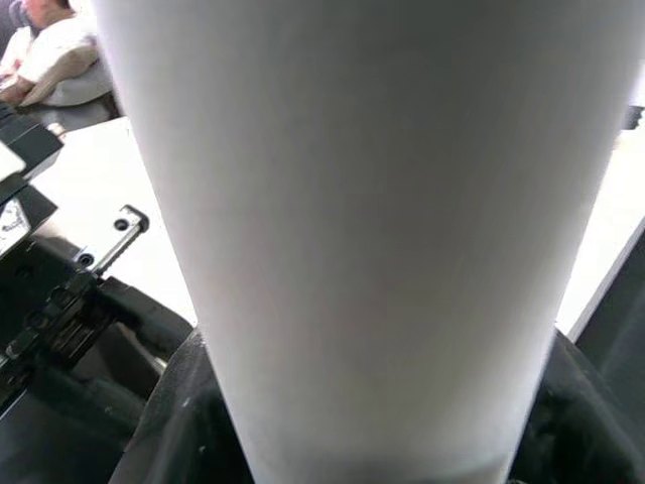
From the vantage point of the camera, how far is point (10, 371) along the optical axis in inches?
5.36

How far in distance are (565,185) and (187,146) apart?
4.2cm

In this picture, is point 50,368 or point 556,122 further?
point 50,368

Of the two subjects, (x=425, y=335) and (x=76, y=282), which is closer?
(x=425, y=335)

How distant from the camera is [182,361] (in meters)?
0.066

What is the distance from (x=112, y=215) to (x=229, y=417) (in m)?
0.133

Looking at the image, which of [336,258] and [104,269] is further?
[104,269]

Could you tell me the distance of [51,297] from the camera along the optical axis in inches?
5.44

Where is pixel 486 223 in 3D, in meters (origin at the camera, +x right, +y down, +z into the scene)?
(0.018, -0.002, 0.044)

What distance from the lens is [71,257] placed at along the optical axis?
146 millimetres

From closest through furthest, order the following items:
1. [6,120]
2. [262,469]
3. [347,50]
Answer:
[347,50], [262,469], [6,120]

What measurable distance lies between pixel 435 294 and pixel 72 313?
142 millimetres

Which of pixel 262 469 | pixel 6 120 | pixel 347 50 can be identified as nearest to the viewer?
pixel 347 50

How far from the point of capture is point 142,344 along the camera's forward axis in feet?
0.533

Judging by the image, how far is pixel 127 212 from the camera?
0.168 metres

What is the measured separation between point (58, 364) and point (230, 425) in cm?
11.5

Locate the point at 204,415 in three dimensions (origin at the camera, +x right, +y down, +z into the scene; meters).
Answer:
(-0.017, 0.025, 0.058)

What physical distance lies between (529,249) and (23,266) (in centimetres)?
15.2

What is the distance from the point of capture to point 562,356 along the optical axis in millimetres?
64

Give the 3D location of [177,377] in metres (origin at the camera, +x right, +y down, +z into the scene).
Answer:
(-0.023, 0.021, 0.063)

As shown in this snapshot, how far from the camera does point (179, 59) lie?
39 millimetres

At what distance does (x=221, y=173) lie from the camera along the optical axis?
0.144ft
